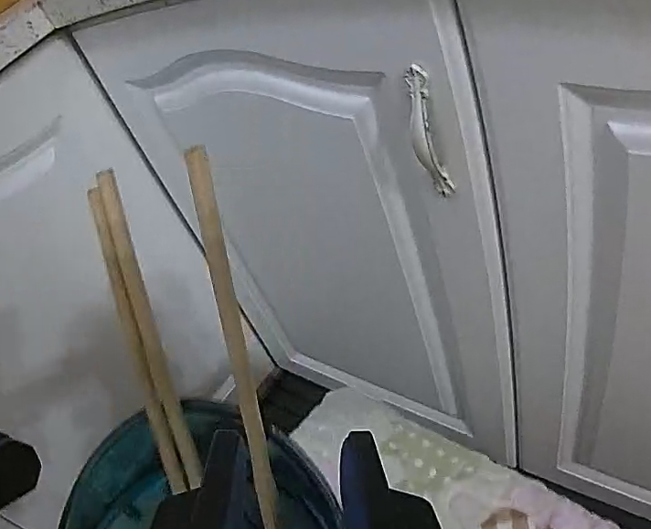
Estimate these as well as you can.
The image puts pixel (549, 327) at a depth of forty-seven centimetres.
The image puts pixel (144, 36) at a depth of forty-nine centimetres.
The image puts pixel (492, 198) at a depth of forty-one centimetres.
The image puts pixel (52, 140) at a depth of fifty-seven centimetres.
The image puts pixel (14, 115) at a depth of fifty-three centimetres.
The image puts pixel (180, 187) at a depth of sixty-nine centimetres.
